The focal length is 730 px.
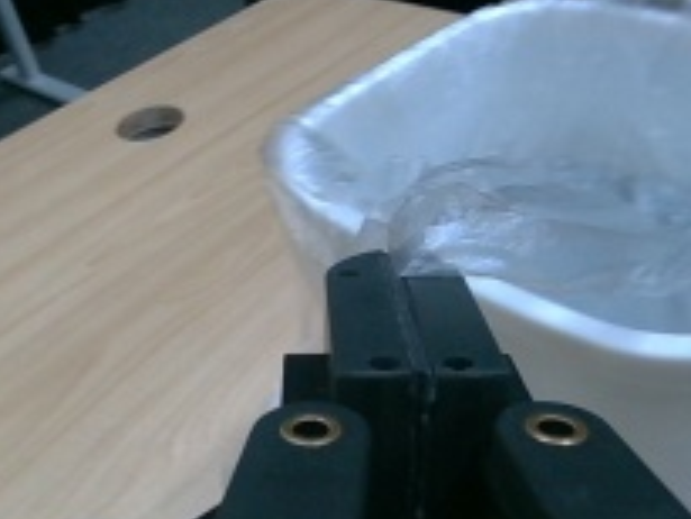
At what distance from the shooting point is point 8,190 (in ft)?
1.579

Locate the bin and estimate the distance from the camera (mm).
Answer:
(662, 358), 124 mm

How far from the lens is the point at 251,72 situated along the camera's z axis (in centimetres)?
57.5

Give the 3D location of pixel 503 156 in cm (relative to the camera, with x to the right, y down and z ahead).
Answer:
(5.0, -3.2, 23.5)

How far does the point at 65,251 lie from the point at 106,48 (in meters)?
2.013

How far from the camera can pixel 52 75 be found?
2140 mm

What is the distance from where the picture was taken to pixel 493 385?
84 mm

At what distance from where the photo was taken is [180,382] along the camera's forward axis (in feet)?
1.099

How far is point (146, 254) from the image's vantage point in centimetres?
41.3

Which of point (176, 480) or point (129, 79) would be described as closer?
point (176, 480)

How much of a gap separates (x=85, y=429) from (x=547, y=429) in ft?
0.932

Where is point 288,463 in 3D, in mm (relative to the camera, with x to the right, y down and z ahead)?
(-6, 20, 70)

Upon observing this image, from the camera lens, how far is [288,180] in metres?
0.174

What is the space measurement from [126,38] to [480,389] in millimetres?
2417

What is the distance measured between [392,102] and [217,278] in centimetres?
20.4

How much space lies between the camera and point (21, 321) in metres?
0.379

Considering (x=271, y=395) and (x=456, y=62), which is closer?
(x=456, y=62)

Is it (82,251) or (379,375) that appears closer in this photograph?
(379,375)
